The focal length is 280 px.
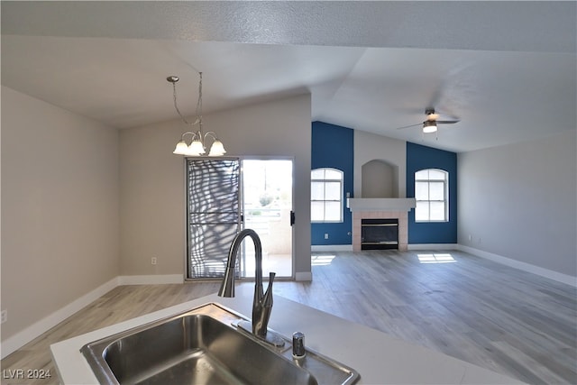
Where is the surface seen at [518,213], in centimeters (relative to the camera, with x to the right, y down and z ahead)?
(439, 40, 535)

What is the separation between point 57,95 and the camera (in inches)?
110

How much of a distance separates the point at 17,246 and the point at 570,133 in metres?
7.35

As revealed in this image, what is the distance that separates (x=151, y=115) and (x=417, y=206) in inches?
255

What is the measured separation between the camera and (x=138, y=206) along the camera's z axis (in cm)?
437

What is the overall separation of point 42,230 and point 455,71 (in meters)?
4.90

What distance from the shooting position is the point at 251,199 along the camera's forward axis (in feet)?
16.0

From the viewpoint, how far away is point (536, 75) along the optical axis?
10.2 feet

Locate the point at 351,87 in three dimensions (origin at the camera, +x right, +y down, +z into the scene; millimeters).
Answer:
(991, -1668, 4438)

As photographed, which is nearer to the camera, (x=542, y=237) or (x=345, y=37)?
(x=345, y=37)

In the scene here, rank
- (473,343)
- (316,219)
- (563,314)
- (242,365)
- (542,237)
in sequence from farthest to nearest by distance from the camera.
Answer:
1. (316,219)
2. (542,237)
3. (563,314)
4. (473,343)
5. (242,365)

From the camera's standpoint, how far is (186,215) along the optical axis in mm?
4441

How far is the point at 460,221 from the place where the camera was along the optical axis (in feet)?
23.4

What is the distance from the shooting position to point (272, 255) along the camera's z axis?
6.14 metres

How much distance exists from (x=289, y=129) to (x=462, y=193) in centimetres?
513

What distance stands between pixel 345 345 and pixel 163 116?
4.11m

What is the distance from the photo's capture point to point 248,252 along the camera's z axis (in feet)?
16.7

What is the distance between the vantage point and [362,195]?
289 inches

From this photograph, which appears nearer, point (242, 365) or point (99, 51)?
point (242, 365)

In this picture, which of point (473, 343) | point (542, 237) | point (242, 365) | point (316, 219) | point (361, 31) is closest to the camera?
point (242, 365)

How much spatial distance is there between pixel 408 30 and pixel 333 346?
1.54m

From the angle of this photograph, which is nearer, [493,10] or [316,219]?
[493,10]

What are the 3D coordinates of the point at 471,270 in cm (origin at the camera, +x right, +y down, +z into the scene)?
(344, 145, 525)
